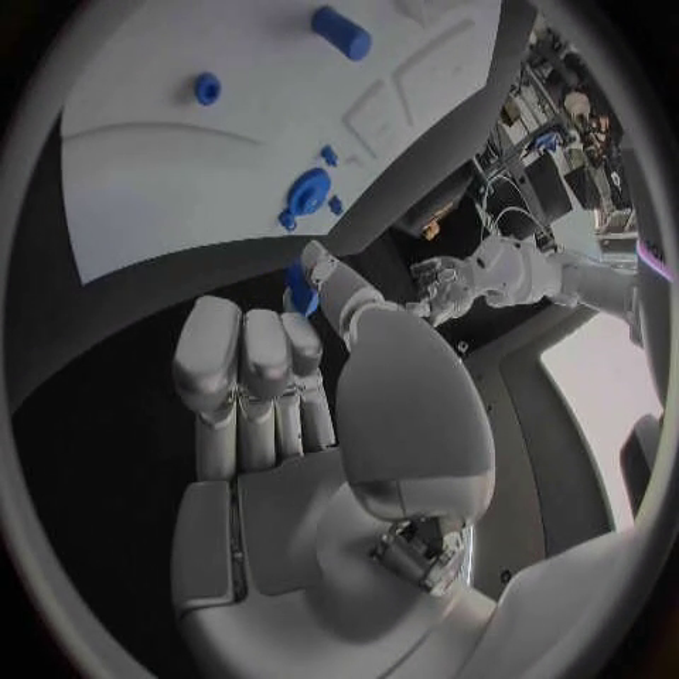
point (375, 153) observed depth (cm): 21.2
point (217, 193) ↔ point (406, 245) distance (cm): 267.0
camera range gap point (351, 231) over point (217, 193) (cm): 35.5
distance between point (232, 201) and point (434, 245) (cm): 281.1
